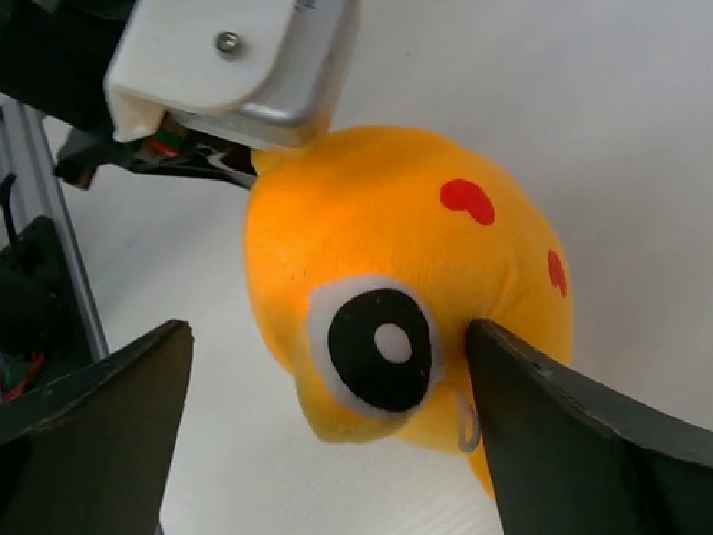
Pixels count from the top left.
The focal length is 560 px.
- distance from camera to point <475, 125> (centimeters)?
- 33.1 cm
- Length of the straight line joining point <643, 517> and point <475, 125> (centimeters)?
- 29.0 cm
- How much distance separates the camera from point <405, 521> (centimeters)?
- 27.9 cm
- Is point <386, 496> at a shallower depth than point <27, 456>? (Y/N)
- N
